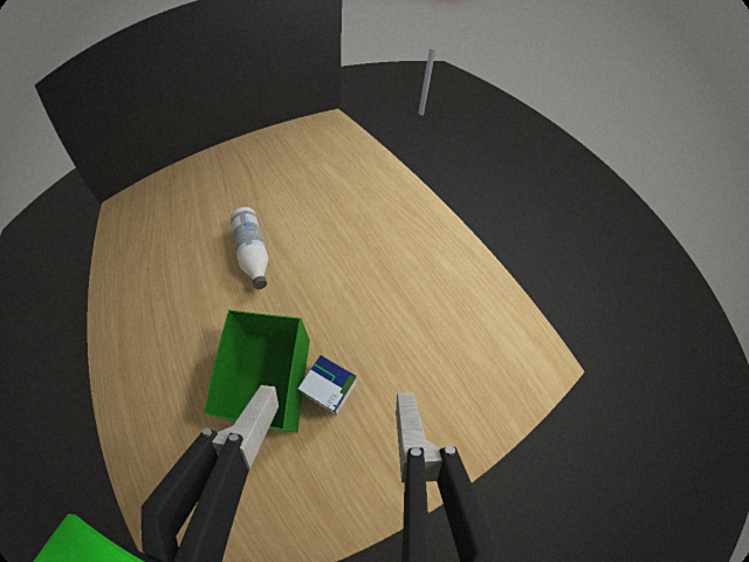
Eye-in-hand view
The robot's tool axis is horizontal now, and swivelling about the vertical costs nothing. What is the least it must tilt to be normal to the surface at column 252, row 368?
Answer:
90 degrees
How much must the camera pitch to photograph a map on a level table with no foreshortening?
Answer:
32 degrees
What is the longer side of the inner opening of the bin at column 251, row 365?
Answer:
180mm
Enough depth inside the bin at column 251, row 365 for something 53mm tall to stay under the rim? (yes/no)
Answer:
Yes
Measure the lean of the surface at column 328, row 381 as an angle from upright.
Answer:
90 degrees
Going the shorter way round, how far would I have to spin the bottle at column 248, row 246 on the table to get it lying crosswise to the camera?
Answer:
64 degrees
